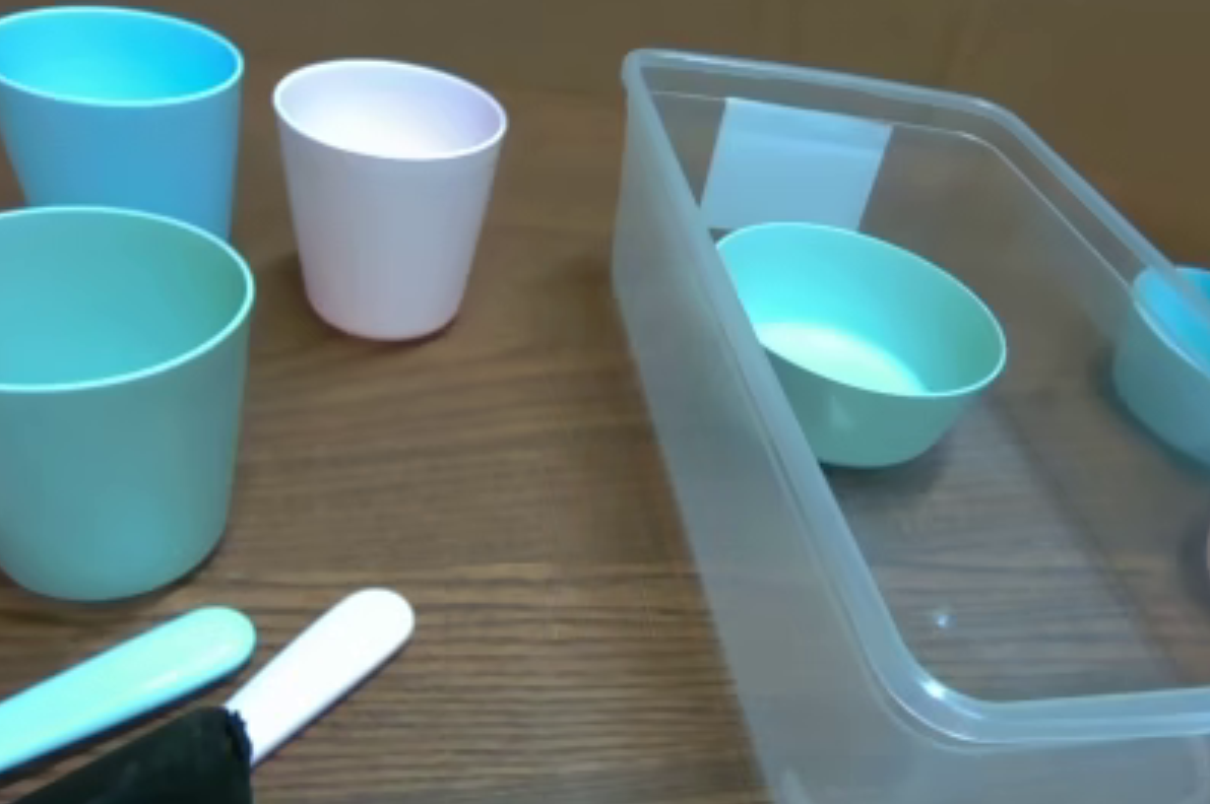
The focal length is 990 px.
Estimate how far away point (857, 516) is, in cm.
36.5
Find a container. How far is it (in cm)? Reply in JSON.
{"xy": [1004, 677], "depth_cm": 32.2}
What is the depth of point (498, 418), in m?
0.358
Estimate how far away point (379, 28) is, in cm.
55.6
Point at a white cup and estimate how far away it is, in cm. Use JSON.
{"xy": [388, 129], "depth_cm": 37.1}
